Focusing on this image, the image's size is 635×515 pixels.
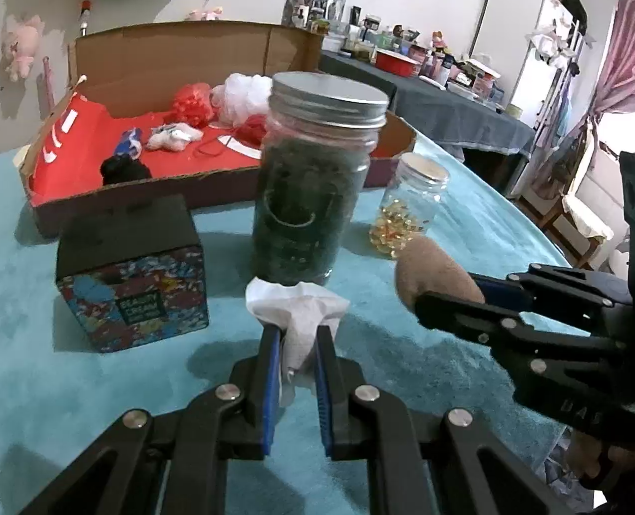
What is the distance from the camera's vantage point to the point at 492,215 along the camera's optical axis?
0.358 metres

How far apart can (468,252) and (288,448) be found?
245 millimetres

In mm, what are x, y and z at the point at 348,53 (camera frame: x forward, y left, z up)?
(1079, -146, 857)

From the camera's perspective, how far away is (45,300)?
139 mm

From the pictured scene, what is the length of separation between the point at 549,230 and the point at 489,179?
1.031 metres

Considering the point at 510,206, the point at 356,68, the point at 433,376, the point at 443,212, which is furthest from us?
the point at 356,68

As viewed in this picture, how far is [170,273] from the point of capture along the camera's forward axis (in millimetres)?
122

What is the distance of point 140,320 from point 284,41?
43.8 cm

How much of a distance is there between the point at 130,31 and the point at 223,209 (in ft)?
0.993

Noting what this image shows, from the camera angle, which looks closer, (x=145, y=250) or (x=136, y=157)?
(x=145, y=250)

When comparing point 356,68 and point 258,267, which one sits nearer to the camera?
point 258,267

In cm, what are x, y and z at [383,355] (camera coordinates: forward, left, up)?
(17.8, -4.1, -6.0)

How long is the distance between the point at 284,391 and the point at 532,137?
1.907m

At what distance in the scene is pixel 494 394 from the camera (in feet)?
0.554

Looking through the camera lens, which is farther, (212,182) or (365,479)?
(212,182)

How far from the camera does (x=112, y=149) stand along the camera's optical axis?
0.274 meters

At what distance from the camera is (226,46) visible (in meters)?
0.346

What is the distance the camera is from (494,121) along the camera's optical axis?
1070 mm

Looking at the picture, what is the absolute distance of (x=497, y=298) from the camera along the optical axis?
5.57 inches

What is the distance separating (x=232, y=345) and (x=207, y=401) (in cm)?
8.9

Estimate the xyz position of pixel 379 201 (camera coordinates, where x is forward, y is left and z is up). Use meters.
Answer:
(0.306, -0.064, 0.057)

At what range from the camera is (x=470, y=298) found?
0.137m

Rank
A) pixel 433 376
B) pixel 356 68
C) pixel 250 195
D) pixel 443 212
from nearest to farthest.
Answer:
pixel 433 376
pixel 250 195
pixel 443 212
pixel 356 68
